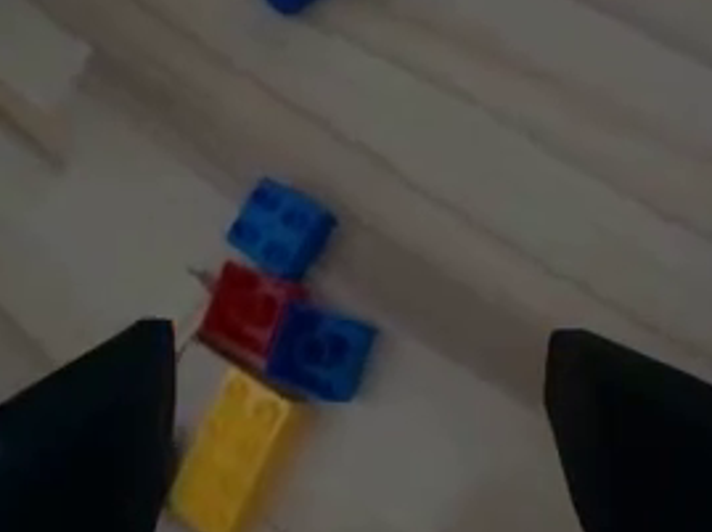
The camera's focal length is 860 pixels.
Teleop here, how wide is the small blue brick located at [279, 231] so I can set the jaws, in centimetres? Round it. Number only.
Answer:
4
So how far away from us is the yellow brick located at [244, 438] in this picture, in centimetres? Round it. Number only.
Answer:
34
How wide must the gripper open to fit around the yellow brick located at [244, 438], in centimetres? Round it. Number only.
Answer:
4
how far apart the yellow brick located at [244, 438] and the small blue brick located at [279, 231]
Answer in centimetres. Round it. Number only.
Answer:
8
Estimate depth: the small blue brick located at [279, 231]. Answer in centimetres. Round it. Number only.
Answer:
35
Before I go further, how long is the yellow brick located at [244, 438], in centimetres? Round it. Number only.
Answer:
6
